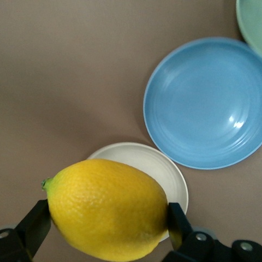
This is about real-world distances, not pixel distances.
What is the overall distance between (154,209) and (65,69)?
11.96 inches

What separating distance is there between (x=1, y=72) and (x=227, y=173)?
0.439 m

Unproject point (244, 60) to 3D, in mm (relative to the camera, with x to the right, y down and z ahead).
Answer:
(167, -103, 316)

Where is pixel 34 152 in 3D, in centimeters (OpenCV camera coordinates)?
(-18.4, 4.1, 39.5)

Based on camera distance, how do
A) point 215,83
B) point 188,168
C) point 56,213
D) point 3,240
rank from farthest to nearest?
point 188,168 → point 215,83 → point 56,213 → point 3,240

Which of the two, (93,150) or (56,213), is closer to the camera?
(56,213)

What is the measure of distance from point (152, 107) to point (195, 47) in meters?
0.109

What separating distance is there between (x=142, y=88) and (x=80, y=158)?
169 mm

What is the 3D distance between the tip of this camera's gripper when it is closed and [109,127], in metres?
0.221

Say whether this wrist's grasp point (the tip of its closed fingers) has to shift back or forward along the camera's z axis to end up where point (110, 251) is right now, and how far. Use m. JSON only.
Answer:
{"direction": "back", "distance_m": 0.041}

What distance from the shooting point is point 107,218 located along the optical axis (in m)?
0.120

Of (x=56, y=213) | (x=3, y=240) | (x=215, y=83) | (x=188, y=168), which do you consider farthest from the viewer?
(x=188, y=168)

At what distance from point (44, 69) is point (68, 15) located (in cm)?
9.8

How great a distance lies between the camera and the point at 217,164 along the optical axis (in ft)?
1.126

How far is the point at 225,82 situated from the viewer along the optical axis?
13.12 inches

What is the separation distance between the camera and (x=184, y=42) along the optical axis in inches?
13.16

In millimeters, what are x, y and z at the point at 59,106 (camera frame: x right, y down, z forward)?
(-127, -44, 373)

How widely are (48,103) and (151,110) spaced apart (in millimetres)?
184

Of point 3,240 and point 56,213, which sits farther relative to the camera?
point 56,213

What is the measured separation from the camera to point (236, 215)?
0.379 meters

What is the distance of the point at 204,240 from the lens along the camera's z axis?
104mm

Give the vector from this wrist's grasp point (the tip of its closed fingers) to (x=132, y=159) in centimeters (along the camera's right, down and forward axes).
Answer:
(1.9, -1.3, 21.2)

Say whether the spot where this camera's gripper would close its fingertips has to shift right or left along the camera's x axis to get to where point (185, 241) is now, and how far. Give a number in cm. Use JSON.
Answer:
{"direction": "right", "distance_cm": 4.3}

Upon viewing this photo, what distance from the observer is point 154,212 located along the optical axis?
0.133 m

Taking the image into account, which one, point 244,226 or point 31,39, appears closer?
point 31,39

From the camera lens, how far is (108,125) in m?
0.371

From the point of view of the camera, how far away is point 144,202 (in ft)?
0.426
